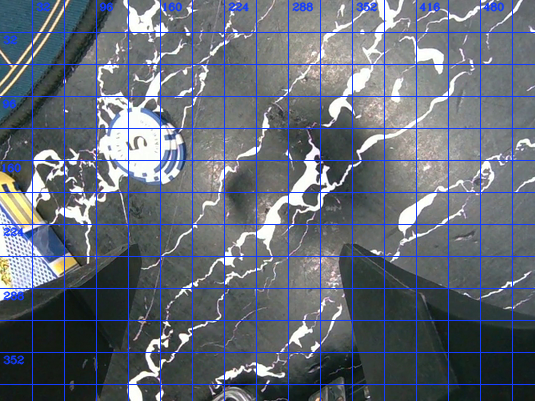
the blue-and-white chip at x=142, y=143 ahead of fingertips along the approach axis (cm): 7.9
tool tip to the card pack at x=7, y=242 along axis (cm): 5.3
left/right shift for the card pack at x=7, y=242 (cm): left: 15.3
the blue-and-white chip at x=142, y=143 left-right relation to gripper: left
